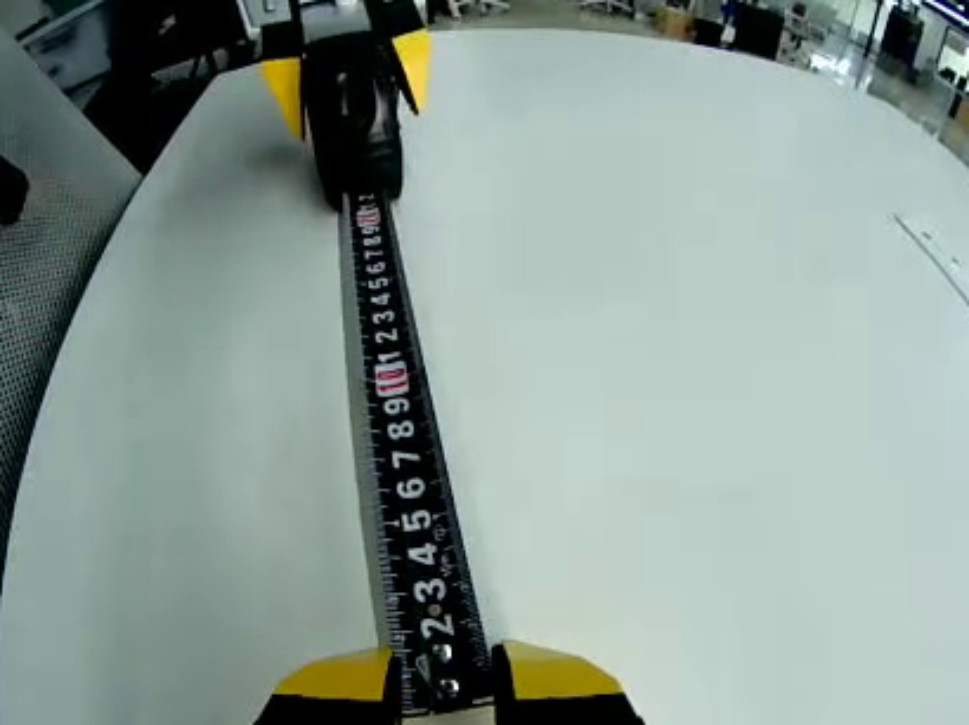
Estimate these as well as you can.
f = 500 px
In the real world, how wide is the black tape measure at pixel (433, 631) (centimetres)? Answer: Close to 2.4 cm.
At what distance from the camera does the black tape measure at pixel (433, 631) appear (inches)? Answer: I'd estimate 4.7 in.
